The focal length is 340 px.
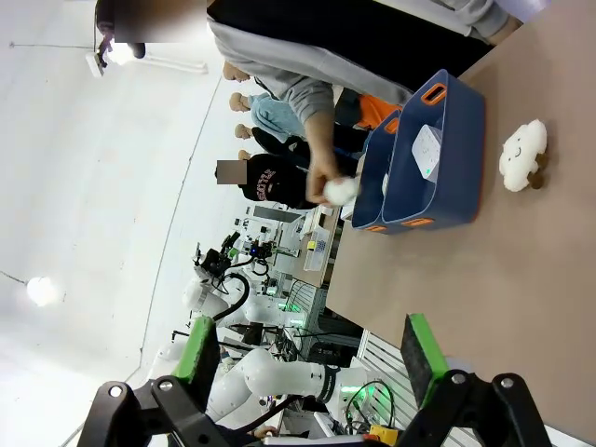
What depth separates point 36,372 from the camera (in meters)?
3.088

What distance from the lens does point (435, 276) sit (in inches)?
22.72

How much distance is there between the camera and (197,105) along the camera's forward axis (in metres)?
4.494

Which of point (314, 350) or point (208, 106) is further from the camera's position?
point (208, 106)

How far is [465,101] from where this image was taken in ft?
1.647

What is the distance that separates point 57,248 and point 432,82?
480.7 cm

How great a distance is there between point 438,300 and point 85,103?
5.103 metres

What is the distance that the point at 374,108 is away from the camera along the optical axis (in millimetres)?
2121

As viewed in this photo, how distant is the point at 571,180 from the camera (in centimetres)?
30.8

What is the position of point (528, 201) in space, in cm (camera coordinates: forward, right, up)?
(38.3, 31.3, 3.9)

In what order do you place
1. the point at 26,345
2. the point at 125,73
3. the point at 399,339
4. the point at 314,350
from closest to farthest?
the point at 399,339, the point at 314,350, the point at 26,345, the point at 125,73

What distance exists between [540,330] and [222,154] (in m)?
4.637

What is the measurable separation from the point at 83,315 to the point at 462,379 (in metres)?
4.962

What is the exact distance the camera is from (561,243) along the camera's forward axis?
0.311m

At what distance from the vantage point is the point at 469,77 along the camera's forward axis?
0.586m

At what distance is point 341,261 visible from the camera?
1.189 metres

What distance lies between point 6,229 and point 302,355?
4.364 m

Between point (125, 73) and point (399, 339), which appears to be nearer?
point (399, 339)

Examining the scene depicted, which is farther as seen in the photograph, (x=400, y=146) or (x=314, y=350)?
(x=314, y=350)

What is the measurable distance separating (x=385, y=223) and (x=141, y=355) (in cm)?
451.6

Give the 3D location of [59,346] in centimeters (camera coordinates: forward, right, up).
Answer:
(372.0, -340.3, -166.0)

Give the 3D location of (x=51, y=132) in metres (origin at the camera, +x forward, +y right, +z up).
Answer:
(3.701, -3.482, 1.373)

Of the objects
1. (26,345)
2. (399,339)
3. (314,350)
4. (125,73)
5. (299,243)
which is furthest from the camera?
(125,73)
